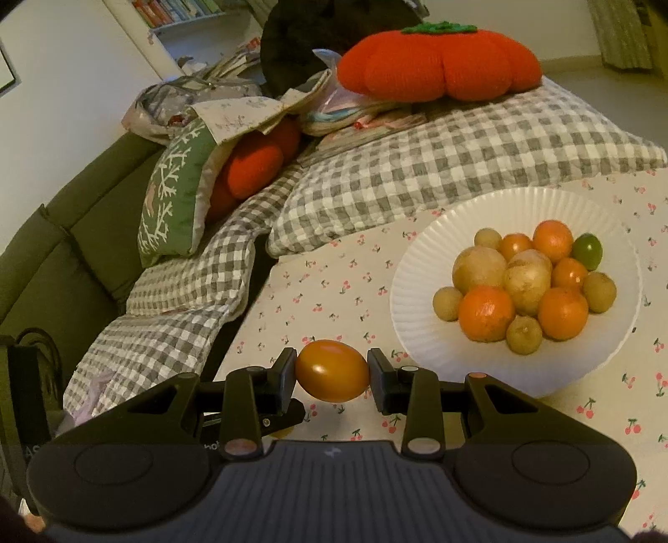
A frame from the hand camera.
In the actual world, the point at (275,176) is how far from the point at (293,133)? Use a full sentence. The direct distance between the point at (275,176) and the point at (293,133) works out to 10.4 cm.
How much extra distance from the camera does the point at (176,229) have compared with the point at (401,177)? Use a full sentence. Measured from the camera, the point at (176,229) sits behind the point at (401,177) by 12.7 cm.
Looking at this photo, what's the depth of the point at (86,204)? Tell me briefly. The point at (86,204) sits 68.4 cm from the camera.
